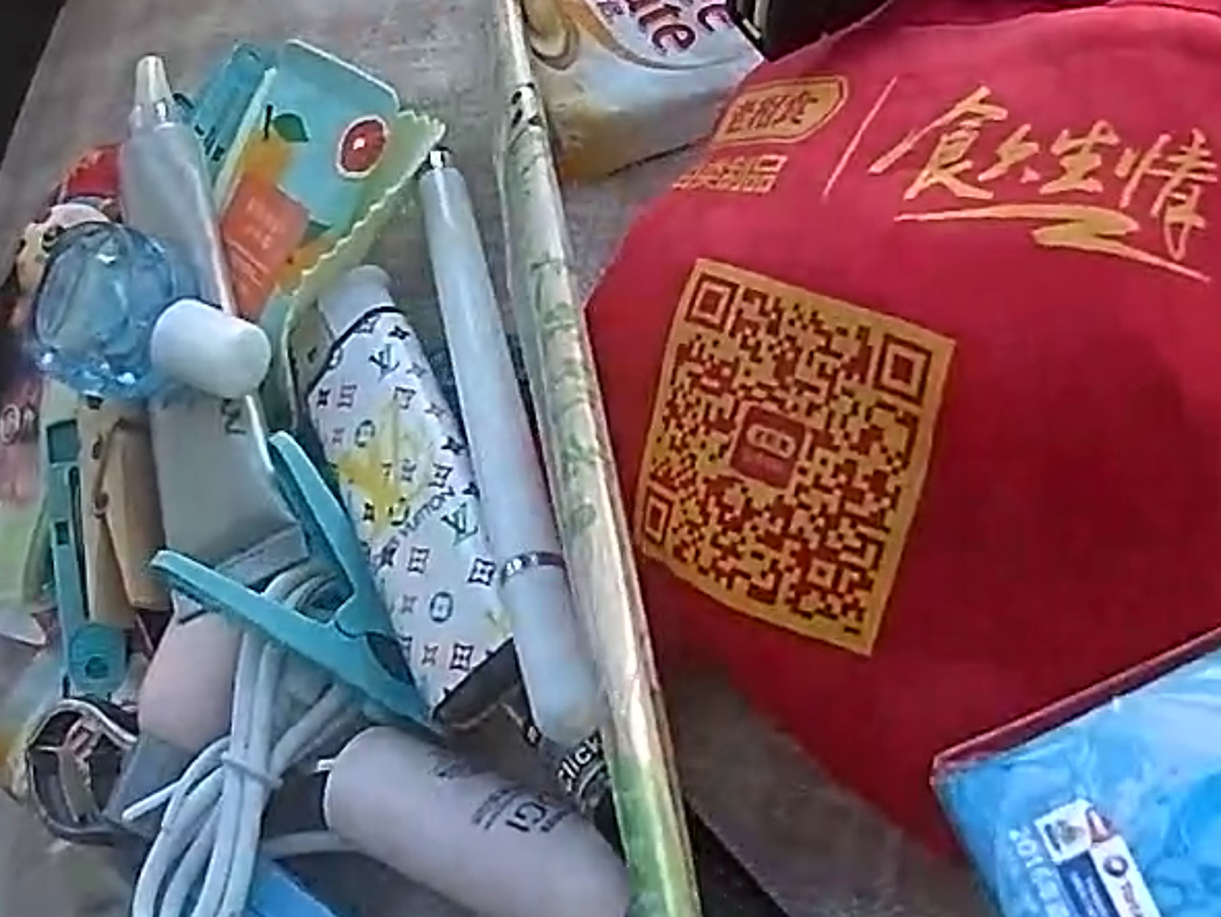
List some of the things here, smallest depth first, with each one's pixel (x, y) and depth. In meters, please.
1. white pen: [557, 671], 0.164 m
2. teal plastic clip: [350, 638], 0.195 m
3. wooden clothespin: [123, 497], 0.213 m
4. teal plastic clip: [96, 655], 0.228 m

